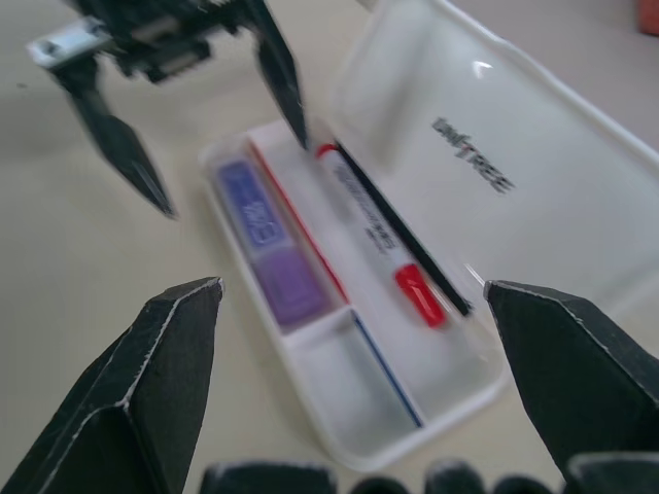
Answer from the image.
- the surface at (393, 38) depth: 22.8 centimetres
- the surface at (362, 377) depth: 18.7 centimetres
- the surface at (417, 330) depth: 19.6 centimetres
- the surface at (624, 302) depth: 15.2 centimetres
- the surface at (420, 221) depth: 22.0 centimetres
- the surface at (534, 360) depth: 8.3 centimetres
